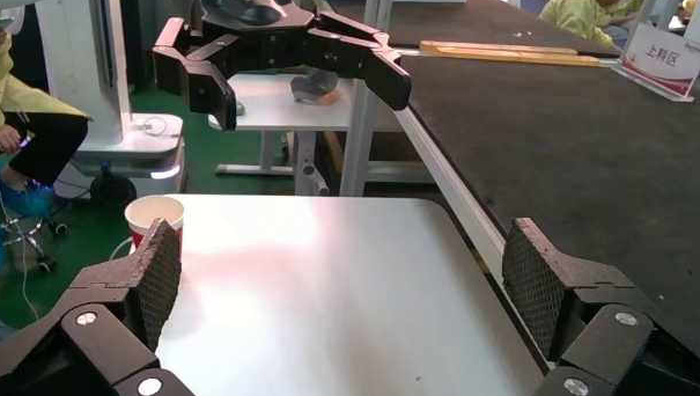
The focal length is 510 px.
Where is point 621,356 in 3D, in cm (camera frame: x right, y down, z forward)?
(4.7, 2.7, 9.1)

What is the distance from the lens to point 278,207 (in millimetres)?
992

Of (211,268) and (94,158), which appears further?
(94,158)

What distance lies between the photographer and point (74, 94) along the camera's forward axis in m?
2.171

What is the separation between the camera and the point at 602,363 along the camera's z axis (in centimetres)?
8.9

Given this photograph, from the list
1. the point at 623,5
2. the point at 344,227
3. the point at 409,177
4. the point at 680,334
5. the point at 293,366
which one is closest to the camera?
the point at 680,334

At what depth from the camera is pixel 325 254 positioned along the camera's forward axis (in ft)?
2.895

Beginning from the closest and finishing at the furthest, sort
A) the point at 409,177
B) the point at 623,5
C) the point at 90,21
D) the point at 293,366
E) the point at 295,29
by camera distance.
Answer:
the point at 295,29
the point at 293,366
the point at 409,177
the point at 90,21
the point at 623,5

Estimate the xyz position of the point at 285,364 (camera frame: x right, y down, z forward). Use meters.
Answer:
(-0.088, 0.224, 0.672)

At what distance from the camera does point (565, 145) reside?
80.4cm

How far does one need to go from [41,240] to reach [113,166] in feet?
1.538

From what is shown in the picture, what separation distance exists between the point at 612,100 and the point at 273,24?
2.817 ft

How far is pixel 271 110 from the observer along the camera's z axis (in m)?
1.567

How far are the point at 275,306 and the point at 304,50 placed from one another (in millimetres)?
491

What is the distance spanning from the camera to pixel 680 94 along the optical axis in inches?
42.62

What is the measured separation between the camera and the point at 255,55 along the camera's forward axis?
0.351m

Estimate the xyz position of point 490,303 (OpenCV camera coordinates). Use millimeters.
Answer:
(217, 166, 808)

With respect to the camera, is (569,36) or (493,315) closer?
(493,315)

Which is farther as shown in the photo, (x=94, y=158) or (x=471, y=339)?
(x=94, y=158)

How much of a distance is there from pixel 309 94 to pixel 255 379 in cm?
115.7

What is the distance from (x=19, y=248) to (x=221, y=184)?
1.022m

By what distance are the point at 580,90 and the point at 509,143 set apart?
340mm

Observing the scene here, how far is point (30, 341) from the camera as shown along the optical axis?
9.0cm
